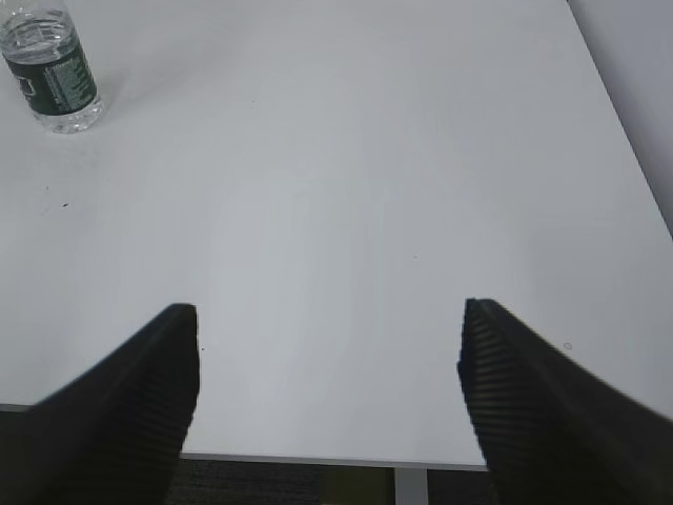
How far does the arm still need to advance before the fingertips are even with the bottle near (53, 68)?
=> 340 mm
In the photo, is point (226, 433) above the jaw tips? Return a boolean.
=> False
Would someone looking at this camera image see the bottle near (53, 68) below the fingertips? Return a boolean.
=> False
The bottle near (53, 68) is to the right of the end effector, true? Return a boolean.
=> False
